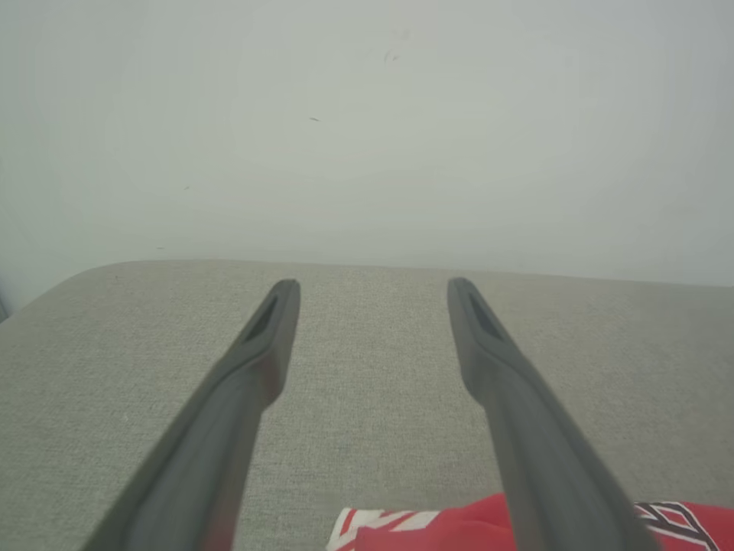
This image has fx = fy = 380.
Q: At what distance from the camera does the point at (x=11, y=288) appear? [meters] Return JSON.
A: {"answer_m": 0.751}
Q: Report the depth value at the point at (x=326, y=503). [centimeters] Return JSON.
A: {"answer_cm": 22.3}
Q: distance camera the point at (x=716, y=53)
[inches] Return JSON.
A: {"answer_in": 20.0}
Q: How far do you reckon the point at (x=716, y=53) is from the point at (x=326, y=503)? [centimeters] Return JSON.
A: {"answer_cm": 78.6}
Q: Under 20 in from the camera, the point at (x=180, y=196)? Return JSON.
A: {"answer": false}
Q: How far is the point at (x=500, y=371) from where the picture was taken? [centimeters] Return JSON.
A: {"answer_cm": 7.4}
